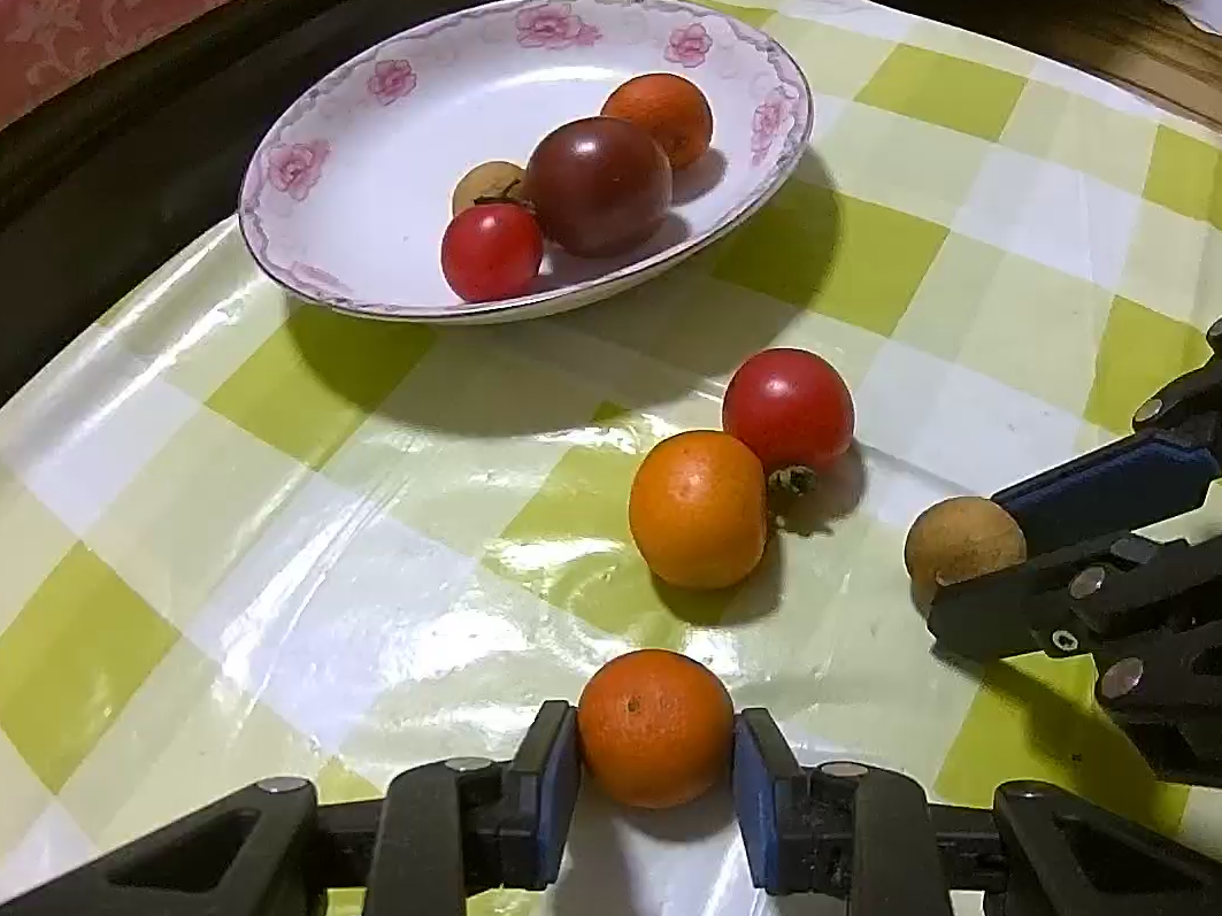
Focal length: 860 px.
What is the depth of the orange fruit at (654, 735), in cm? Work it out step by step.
Real size ≈ 2.8 cm
Opposite edges: (654, 649), (654, 807)
Apparent size = 807 − 649 = 158 px
Depth = focal length × real size ÷ apparent size = 860 × 2.8 ÷ 158 = 15.2 cm
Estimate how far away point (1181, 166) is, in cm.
25.2
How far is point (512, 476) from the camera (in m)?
0.207
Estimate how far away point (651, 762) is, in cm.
14.4
